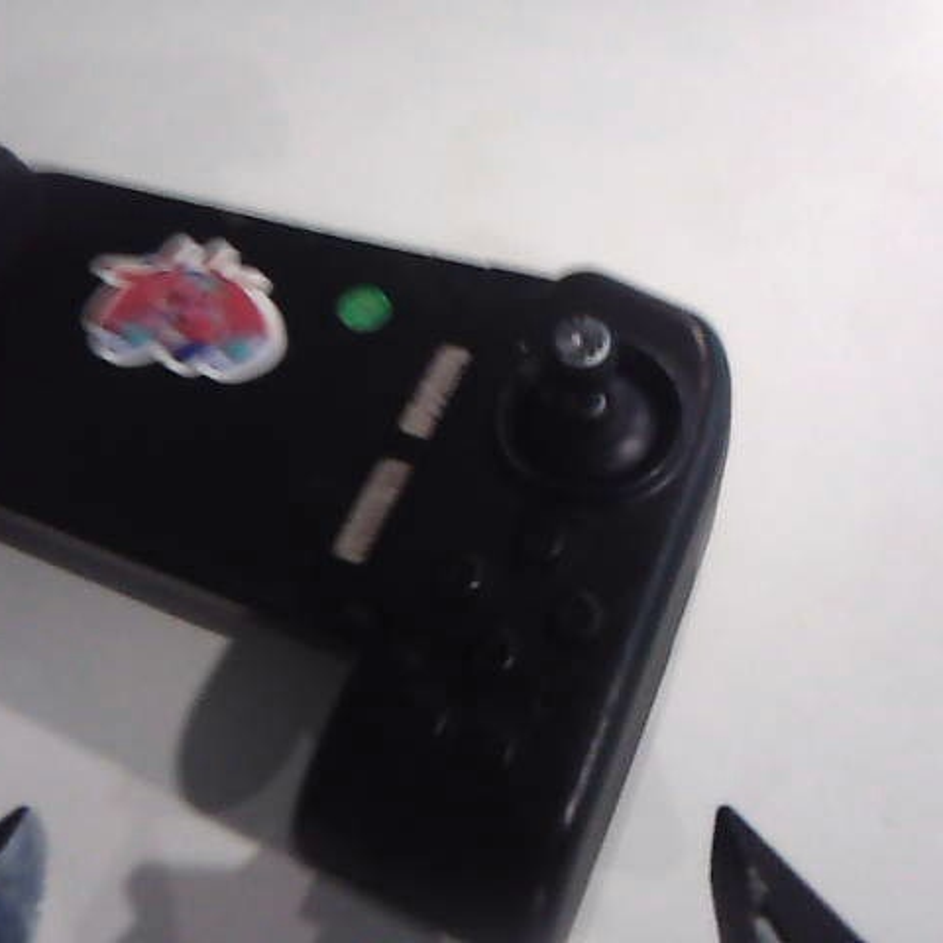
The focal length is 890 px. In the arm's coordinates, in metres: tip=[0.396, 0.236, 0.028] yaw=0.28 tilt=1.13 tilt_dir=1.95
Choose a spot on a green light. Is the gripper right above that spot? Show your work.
Green light: pixel (364, 309)
Going straight down, the gripper lands at: (421, 852)
Error right in the picture ≈ -0.017 m
Error up in the picture ≈ 0.100 m
Picture right, in the arm's axes = (cos(yaw), sin(yaw)) = (cos(0.28), sin(0.28)) = (0.961, 0.276)
Picture up, in the arm's axes = (-sin(yaw), cos(yaw)) = (-0.276, 0.961)
Move = error right * picture right + error up * picture up = -0.017 * (0.961, 0.276) + 0.100 * (-0.276, 0.961) = (-0.044, 0.091) m
Goal = tip + move = (0.396, 0.236) + (-0.044, 0.091) = (0.352, 0.327) m
Distance to move = sqrt((-0.044)^2 + 0.091^2) = 0.101 m
Lined up (within 0.02 m)? 0.101 >= 0.02, so no
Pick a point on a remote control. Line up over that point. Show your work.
Remote control: pixel (448, 462)
Going straight down, the gripper lands at: (421, 852)
Error right in the picture ≈ 0.001 m
Error up in the picture ≈ 0.061 m
Picture right, in the arm's axes = (cos(yaw), sin(yaw)) = (cos(0.28), sin(0.28)) = (0.961, 0.276)
Picture up, in the arm's axes = (-sin(yaw), cos(yaw)) = (-0.276, 0.961)
Move = error right * picture right + error up * picture up = 0.001 * (0.961, 0.276) + 0.061 * (-0.276, 0.961) = (-0.016, 0.059) m
Goal = tip + move = (0.396, 0.236) + (-0.016, 0.059) = (0.380, 0.295) m
Distance to move = sqrt((-0.016)^2 + 0.059^2) = 0.061 m
Lined up already (within 0.02 m)? 0.061 >= 0.02, so no
